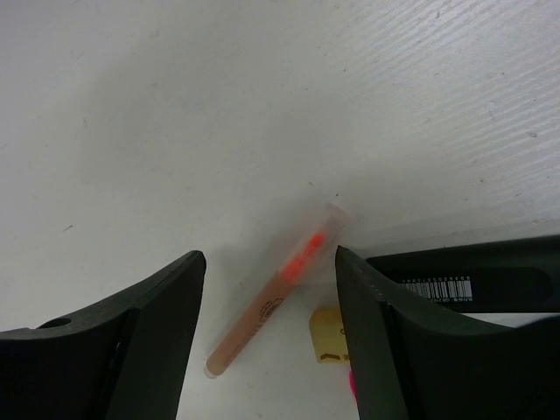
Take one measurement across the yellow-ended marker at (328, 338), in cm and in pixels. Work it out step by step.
True size ~ 2.5 cm
Opposite edges: (323, 307), (332, 363)
Size in pixels = sqrt((332 - 323)**2 + (363 - 307)**2) = 57 px
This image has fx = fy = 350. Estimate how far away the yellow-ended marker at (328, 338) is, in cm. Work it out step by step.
Depth = focal length * true size / size in pixels = 350 * 2.5 / 57 = 15.4 cm
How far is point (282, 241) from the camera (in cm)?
16.0
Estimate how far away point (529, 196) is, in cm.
12.2
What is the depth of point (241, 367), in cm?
18.8
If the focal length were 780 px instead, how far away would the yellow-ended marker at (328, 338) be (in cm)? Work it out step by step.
Depth = focal length * true size / size in pixels = 780 * 2.5 / 57 = 34.2 cm
